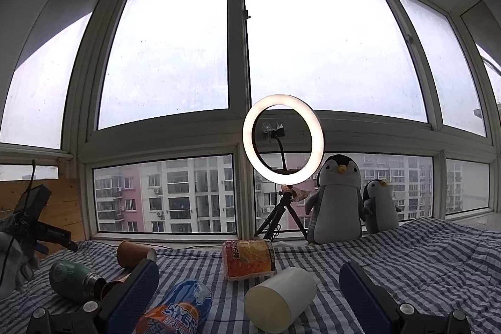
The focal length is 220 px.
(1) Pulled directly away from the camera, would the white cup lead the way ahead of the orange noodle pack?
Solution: no
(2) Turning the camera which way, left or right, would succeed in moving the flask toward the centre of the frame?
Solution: left
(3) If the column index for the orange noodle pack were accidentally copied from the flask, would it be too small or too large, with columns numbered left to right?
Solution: too small
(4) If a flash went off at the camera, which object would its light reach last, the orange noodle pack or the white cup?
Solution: the orange noodle pack
